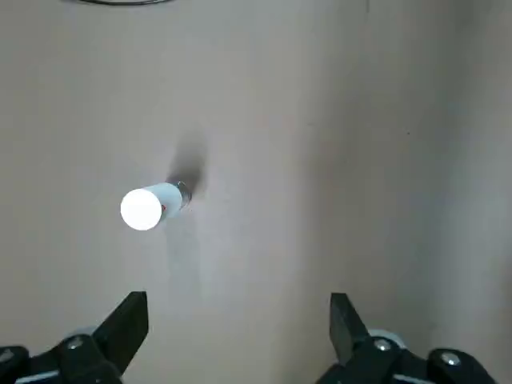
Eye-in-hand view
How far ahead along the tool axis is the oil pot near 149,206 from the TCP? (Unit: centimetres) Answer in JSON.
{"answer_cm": 28.6}
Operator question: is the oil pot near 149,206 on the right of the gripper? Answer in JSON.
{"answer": false}
